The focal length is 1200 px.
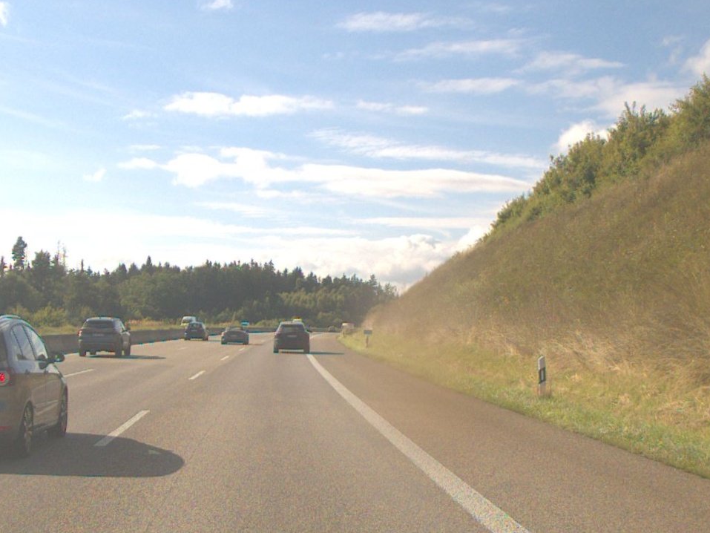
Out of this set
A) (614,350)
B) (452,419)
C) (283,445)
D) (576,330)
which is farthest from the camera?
(576,330)

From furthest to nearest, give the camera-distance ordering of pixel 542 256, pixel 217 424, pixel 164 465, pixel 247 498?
1. pixel 542 256
2. pixel 217 424
3. pixel 164 465
4. pixel 247 498

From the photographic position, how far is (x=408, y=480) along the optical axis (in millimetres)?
11961

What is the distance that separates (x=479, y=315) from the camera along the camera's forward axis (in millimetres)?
53573

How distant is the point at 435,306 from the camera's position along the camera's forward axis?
7415 cm

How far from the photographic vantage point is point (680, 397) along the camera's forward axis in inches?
906

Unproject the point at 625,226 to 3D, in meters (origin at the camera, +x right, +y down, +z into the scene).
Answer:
(11.66, -1.65, 52.74)

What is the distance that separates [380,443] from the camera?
51.1 ft

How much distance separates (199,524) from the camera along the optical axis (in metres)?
9.18

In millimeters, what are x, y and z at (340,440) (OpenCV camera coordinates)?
(-205, 2224, 15982)

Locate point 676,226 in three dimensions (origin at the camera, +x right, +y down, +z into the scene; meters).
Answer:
(11.26, -1.30, 42.95)

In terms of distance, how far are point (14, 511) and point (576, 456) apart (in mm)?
7419

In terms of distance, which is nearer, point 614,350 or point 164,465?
point 164,465

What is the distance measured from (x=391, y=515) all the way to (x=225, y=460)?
13.8 feet

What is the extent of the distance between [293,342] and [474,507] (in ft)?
172

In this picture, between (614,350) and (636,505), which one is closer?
(636,505)

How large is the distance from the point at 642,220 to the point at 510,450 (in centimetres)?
3677

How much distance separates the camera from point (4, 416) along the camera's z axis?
465 inches

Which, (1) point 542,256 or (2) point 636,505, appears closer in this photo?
(2) point 636,505

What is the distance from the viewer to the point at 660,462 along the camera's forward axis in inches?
553

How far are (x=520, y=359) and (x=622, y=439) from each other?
76.8 feet

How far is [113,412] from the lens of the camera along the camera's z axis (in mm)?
20500

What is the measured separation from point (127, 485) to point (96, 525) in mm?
2187
